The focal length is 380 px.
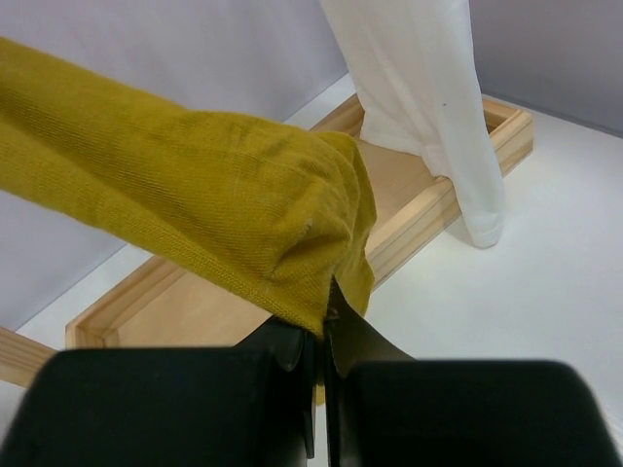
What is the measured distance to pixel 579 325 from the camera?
296 millimetres

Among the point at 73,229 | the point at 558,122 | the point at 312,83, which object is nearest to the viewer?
the point at 558,122

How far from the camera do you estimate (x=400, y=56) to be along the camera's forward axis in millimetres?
350

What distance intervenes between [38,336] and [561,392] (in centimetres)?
75.5

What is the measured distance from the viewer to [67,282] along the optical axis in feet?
2.196

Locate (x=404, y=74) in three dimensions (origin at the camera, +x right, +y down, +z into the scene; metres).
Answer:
(0.087, -0.158, 0.374)

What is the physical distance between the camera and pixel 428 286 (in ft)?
1.219

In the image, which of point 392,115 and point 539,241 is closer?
point 539,241

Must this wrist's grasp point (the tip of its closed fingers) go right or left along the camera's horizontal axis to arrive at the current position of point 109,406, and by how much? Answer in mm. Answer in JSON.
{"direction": "left", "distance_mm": 19}

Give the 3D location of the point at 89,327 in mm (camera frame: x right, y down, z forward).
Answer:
(-301, 123, 498)

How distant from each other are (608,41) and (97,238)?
0.759 meters

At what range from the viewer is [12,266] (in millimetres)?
615

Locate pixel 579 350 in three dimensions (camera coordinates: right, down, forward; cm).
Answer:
(20.0, 8.9, 28.5)

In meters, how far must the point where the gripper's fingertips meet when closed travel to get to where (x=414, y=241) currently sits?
0.258

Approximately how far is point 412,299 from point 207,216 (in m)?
0.315

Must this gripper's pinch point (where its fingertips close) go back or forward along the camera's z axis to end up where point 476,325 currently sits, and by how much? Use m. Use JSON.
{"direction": "forward", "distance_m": 0.180}

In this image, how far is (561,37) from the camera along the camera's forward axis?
416 mm

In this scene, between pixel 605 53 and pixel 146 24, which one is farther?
pixel 146 24

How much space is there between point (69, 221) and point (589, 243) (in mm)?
710

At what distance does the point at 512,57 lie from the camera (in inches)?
19.07

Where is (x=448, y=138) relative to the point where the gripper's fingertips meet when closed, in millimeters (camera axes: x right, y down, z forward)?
(105, -96, 156)

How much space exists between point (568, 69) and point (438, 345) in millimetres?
354

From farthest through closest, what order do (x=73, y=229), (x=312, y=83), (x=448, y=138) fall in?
(x=312, y=83), (x=73, y=229), (x=448, y=138)

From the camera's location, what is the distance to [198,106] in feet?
2.061

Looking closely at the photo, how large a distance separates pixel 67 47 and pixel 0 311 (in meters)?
0.457

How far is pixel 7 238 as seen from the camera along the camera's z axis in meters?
0.591

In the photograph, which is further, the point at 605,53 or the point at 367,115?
the point at 367,115
